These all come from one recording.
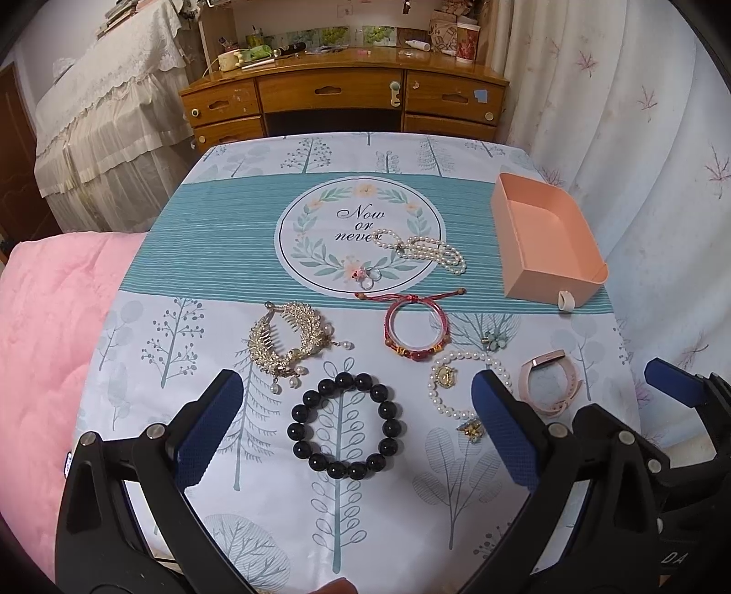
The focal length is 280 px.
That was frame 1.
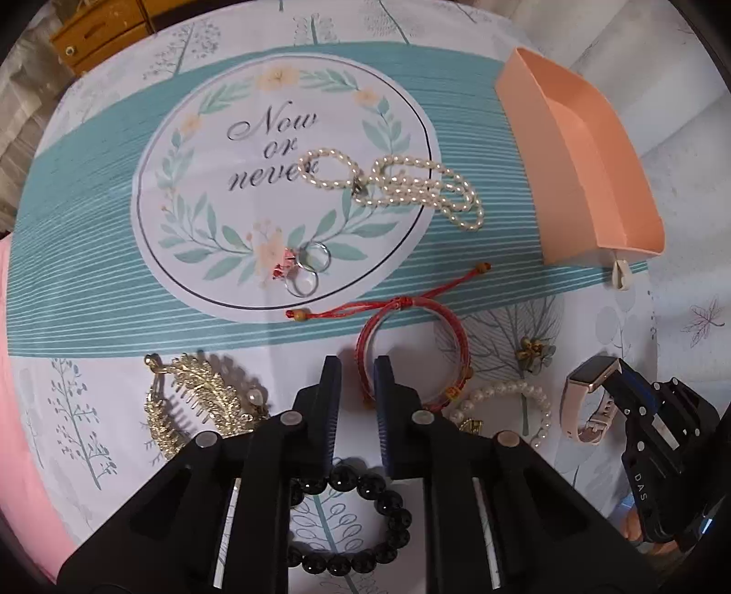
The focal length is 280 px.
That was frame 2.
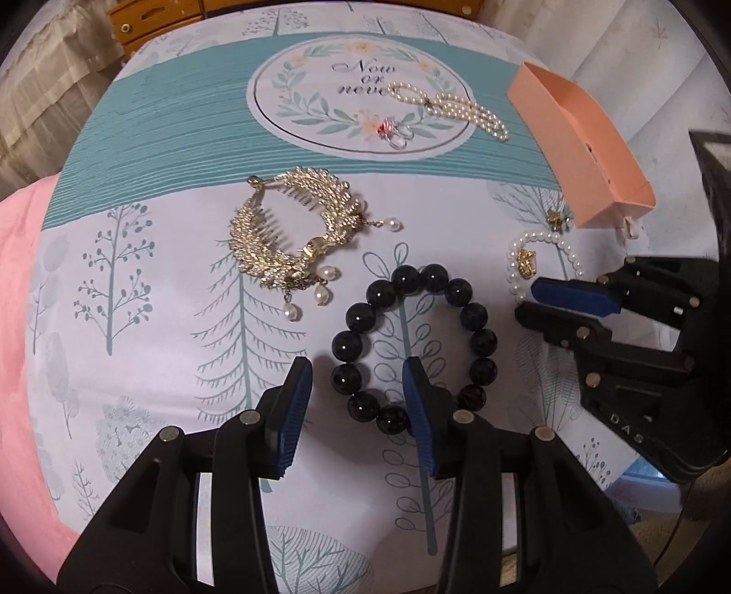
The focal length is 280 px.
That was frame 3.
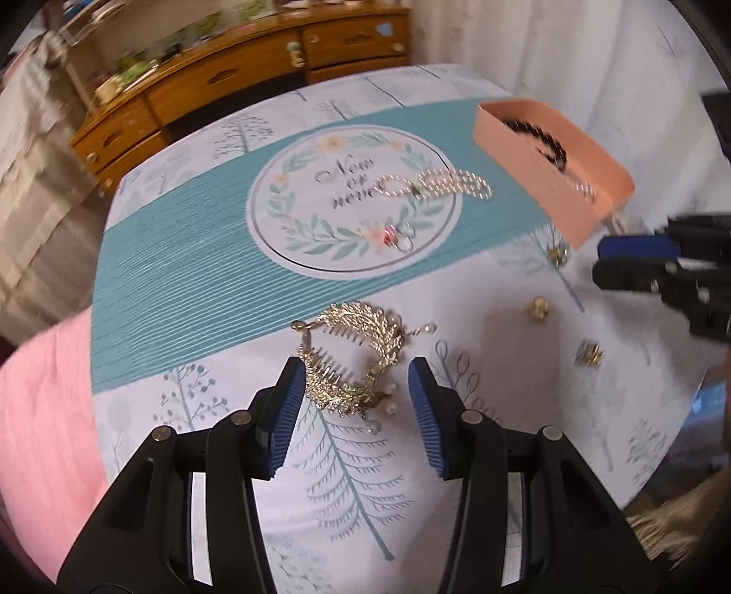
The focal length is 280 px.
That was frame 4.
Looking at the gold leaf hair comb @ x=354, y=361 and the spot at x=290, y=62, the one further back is the spot at x=290, y=62.
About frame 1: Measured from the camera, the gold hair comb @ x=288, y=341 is 25.1cm away.
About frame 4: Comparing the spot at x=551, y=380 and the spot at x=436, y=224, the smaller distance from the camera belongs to the spot at x=551, y=380.
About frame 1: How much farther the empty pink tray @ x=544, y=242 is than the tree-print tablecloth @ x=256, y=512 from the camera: 14.8cm.
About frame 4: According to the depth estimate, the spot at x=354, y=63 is 68.4cm from the camera.
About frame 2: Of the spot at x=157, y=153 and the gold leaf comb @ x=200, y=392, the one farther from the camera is the spot at x=157, y=153.
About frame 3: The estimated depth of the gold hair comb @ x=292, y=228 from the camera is 15.3cm.
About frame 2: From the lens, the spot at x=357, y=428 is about 13.0cm away.
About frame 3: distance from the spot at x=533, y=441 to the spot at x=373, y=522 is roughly 11.0cm
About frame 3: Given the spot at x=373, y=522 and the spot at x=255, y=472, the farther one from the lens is the spot at x=373, y=522.
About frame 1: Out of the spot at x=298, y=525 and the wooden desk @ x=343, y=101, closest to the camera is the spot at x=298, y=525.
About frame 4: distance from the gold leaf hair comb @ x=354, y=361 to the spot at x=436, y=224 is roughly 12.8cm
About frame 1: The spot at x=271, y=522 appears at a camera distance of 15.9cm.
